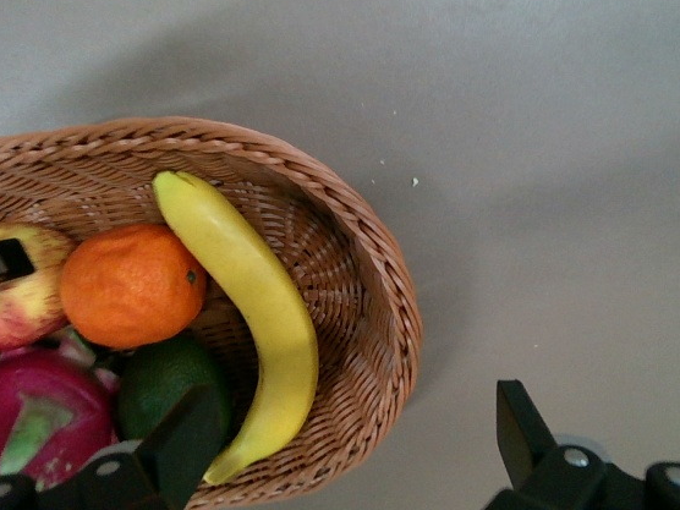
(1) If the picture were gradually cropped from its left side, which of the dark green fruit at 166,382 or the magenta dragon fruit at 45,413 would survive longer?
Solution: the dark green fruit
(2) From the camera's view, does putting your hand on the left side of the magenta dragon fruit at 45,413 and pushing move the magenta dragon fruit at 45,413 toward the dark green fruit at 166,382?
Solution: yes
